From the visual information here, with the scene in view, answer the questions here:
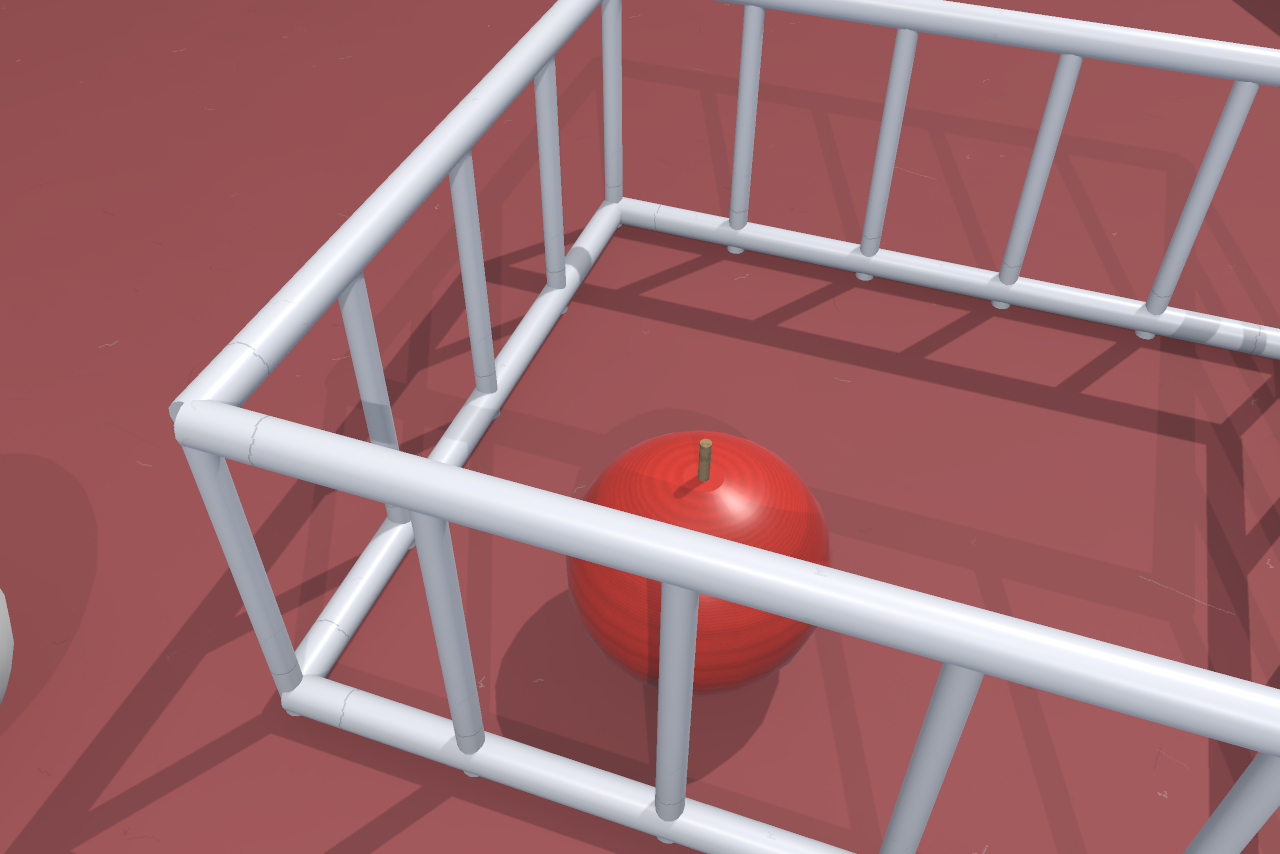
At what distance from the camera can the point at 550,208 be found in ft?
1.108

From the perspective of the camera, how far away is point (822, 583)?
6.60 inches

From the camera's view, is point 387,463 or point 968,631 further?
point 387,463

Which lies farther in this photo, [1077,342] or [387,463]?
[1077,342]

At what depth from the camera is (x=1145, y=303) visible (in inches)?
13.96

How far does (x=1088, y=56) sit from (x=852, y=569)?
154mm

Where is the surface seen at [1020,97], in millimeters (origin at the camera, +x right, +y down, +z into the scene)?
(159, -138, 472)

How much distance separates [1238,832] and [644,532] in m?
0.100

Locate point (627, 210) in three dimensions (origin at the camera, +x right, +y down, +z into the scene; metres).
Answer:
(-0.004, -0.075, 0.393)

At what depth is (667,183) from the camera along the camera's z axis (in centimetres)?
42.3

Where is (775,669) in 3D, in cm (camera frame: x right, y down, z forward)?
(3.0, 5.3, 24.6)

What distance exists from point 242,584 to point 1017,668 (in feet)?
0.487

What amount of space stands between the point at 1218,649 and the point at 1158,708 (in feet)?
0.451

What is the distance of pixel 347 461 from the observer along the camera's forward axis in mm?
186

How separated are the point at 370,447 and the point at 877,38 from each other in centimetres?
39.9

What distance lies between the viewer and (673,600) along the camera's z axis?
0.591ft

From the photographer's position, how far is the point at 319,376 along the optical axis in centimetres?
34.4

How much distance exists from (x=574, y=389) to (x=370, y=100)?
7.85 inches

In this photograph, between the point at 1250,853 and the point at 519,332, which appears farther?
the point at 519,332

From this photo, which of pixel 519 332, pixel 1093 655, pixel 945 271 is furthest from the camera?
pixel 945 271

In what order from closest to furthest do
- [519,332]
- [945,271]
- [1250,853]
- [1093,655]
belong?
[1093,655] < [1250,853] < [519,332] < [945,271]

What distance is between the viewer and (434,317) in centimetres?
36.5

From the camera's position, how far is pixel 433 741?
0.244 m
